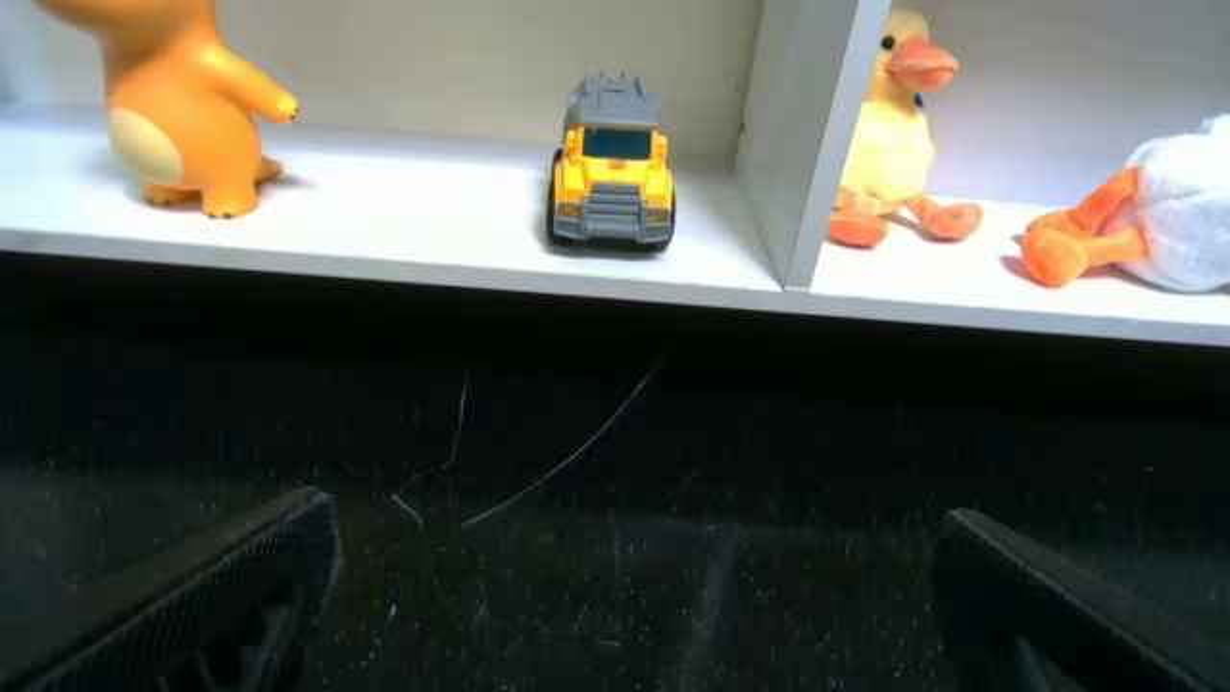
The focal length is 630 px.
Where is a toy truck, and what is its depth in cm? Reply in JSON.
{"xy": [612, 181], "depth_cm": 28.1}
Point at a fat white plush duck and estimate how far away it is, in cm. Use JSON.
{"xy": [1146, 227], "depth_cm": 30.9}
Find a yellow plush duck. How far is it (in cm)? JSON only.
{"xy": [890, 160], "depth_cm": 34.2}
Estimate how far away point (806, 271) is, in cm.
29.0
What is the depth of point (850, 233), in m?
0.338
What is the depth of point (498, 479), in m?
0.306
